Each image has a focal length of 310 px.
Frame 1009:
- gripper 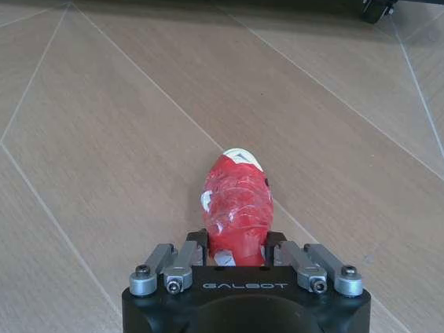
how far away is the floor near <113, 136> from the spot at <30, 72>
Roughly 4.5 inches.
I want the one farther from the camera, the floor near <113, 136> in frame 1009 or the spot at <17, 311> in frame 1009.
The floor near <113, 136> in frame 1009 is the farther one.
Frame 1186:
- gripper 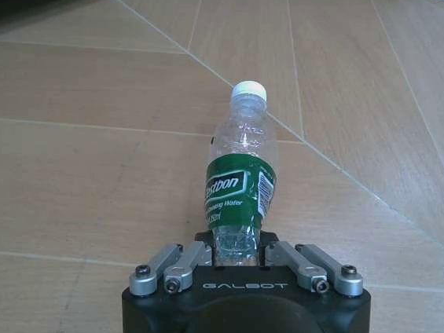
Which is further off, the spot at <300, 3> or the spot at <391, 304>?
The spot at <300, 3> is further.
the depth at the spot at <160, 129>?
12.7 inches or so.
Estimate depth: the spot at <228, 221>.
It's roughly 7.1 inches from the lens.
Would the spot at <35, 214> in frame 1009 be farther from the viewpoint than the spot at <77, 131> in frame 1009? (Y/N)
N
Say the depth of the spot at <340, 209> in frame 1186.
The depth is 10.9 inches.
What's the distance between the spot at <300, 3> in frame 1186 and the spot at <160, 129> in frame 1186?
Around 13.6 inches, point to point.
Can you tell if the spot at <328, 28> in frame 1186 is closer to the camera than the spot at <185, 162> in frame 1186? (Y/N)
N
